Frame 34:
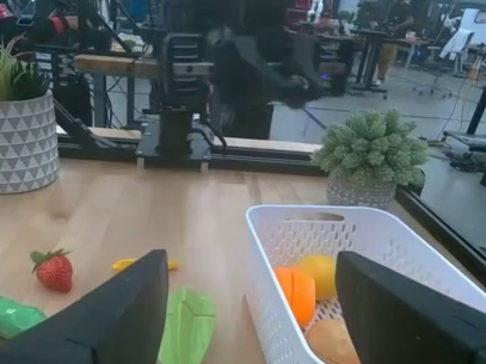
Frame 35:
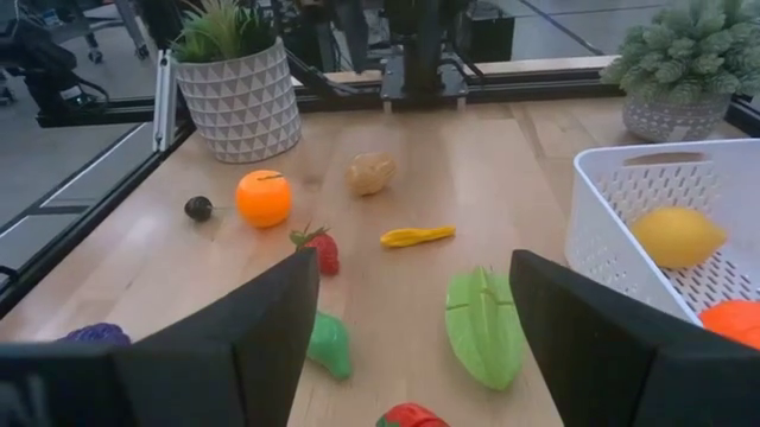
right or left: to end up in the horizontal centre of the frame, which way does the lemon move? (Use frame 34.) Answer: left
